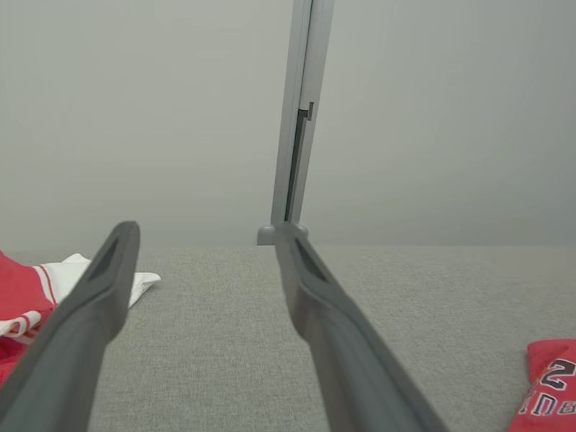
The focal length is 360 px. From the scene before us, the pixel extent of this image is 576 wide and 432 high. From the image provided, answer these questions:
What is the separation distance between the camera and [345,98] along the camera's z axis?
0.691m

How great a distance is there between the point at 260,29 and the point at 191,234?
16.58 inches

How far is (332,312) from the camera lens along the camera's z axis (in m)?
0.079

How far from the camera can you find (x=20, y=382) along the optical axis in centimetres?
5.5

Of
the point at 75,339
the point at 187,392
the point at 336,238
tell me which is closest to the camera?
the point at 75,339

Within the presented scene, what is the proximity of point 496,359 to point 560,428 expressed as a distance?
89mm

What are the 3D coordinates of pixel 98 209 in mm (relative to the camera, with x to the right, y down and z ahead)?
(-389, -12, 675)

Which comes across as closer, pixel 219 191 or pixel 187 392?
pixel 187 392

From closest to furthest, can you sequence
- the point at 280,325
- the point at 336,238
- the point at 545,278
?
1. the point at 280,325
2. the point at 545,278
3. the point at 336,238

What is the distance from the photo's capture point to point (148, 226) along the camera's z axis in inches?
27.93

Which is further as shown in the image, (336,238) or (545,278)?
(336,238)

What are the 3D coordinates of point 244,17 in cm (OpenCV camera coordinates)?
(-7.2, -33.8, 59.0)

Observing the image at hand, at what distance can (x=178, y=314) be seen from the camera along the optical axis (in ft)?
1.048

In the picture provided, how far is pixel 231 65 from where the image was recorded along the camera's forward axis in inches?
24.31

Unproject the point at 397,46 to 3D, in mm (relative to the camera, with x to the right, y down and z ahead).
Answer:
(193, -304, 670)

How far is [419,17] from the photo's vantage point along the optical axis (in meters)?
0.655

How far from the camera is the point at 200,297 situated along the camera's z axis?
34.6 centimetres

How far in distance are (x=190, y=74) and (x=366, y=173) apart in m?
0.403

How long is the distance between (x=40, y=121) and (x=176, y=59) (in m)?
0.280

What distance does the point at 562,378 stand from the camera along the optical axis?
0.274m

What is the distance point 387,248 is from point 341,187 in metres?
0.284

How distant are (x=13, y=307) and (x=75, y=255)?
17.7 centimetres

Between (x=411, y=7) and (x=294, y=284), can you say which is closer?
(x=294, y=284)
